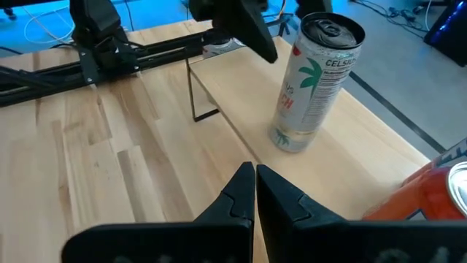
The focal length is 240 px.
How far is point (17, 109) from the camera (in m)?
0.51
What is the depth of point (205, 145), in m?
0.48
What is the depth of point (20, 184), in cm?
40.9
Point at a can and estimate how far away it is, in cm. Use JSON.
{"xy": [325, 53], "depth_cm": 19.5}
